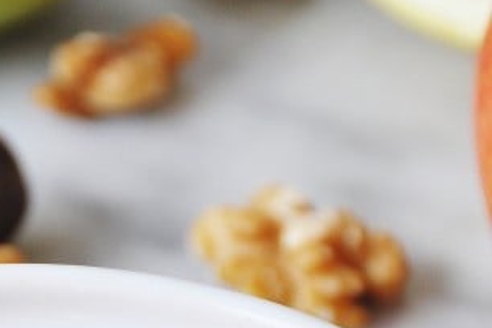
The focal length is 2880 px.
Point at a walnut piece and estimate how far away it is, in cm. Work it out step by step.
Position in the image: (303, 256)
Endpoints: (193, 224), (404, 287)
Apparent span = sqrt((404 - 193)^2 + (287 - 224)^2) = 220 px
Real span ≈ 3.0 cm
Distance from the camera = focal length * real span / apparent span = 2880 * 3.0 / 220 = 39.3 cm
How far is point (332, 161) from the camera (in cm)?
42.6
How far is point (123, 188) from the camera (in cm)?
42.0
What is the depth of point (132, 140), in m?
0.430
